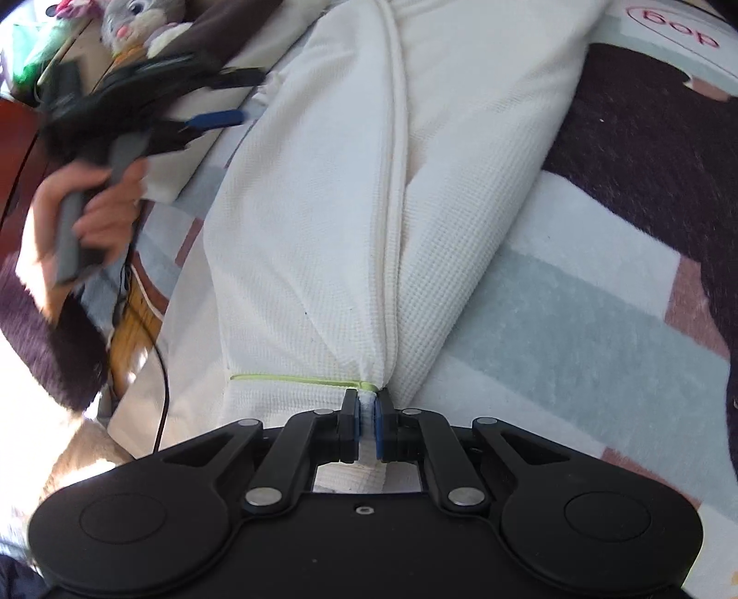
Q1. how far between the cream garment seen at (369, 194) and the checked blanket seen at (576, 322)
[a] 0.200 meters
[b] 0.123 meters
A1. [b] 0.123 meters

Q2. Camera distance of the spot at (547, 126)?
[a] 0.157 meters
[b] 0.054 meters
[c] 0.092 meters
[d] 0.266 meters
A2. [a] 0.157 meters

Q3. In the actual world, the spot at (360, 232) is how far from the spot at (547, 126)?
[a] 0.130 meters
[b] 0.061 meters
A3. [a] 0.130 meters

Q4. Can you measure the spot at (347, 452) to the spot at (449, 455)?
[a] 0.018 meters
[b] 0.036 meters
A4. [b] 0.036 meters

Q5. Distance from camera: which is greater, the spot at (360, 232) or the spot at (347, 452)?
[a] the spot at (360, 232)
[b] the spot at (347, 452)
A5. [a] the spot at (360, 232)

